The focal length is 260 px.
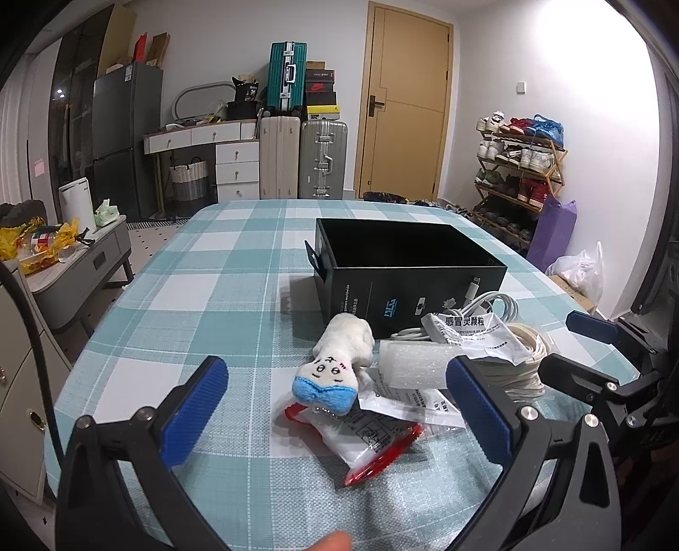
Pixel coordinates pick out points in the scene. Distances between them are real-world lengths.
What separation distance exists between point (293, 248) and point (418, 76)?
263.3cm

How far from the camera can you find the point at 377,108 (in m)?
2.05

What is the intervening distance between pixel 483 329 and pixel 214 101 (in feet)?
7.75

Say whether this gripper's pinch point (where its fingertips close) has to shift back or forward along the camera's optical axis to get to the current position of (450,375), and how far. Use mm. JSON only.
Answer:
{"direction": "back", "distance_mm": 27}

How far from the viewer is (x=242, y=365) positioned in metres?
0.19

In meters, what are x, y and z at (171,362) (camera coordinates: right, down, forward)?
(-0.139, 0.067, 0.178)

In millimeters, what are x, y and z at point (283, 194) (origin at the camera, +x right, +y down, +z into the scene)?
(-418, -675, 1909)

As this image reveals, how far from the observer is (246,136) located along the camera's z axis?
1633mm

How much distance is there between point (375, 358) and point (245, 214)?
0.43 meters

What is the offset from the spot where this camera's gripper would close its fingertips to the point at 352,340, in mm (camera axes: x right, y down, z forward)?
(10, 5, 41)

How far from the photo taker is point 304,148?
1744 millimetres

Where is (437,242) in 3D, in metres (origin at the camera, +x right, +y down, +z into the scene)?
(0.130, -0.052, 0.323)

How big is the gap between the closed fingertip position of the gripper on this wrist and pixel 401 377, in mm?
36

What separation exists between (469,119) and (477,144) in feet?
1.04

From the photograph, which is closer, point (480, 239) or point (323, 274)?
point (323, 274)

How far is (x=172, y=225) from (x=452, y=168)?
8.779 ft

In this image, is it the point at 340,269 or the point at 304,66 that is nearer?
the point at 340,269

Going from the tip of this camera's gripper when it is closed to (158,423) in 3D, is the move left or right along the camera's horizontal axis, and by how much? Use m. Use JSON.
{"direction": "left", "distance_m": 0.053}

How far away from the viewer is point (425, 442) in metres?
0.14

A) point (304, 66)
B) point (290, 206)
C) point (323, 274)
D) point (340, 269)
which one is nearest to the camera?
point (340, 269)

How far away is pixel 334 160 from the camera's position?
1.81 meters

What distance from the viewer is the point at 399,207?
65.6cm

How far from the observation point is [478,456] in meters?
0.13

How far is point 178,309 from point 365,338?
195 mm

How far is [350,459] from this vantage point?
11.3cm

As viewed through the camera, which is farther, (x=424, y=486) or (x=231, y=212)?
(x=231, y=212)

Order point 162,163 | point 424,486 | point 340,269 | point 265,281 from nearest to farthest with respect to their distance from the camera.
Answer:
point 424,486
point 340,269
point 265,281
point 162,163
